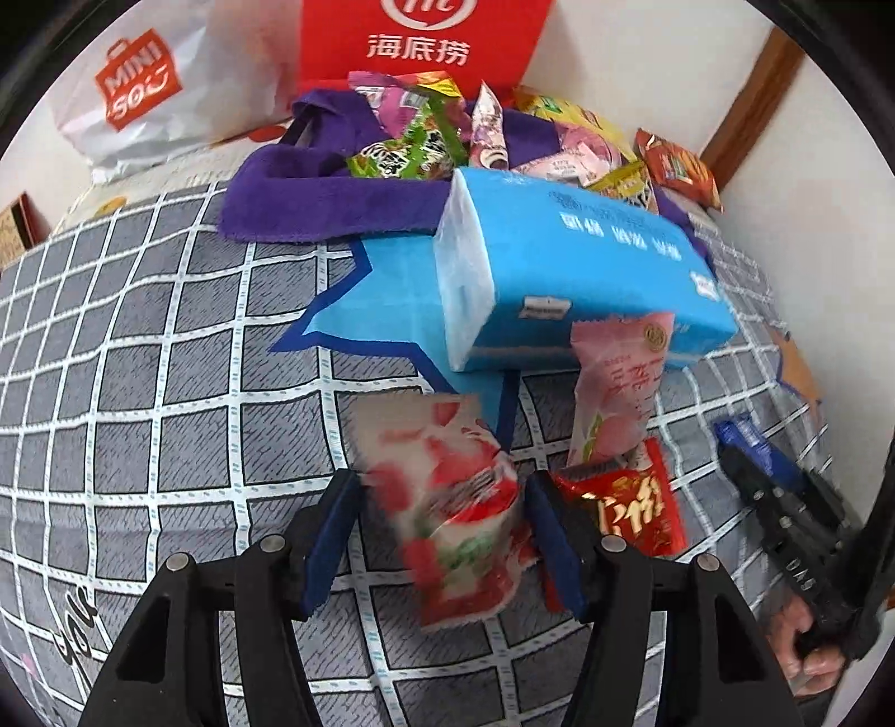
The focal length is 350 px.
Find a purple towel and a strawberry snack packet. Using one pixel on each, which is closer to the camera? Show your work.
Purple towel: at (287, 193), depth ≈ 14.0 cm
Strawberry snack packet: at (439, 475), depth ≈ 10.0 cm
Compare the depths: 10.0 < 14.0
Answer: strawberry snack packet
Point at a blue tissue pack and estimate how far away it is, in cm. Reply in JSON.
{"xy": [530, 256], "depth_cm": 11.2}
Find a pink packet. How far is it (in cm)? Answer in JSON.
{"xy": [620, 354], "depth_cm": 11.5}
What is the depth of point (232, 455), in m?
0.113
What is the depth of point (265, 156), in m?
0.144
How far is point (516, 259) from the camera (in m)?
0.110
